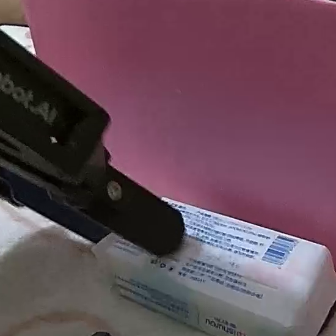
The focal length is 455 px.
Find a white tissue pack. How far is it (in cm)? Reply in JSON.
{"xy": [230, 284], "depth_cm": 14.9}
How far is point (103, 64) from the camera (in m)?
0.181
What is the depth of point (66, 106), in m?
0.088
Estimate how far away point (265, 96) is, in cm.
14.6
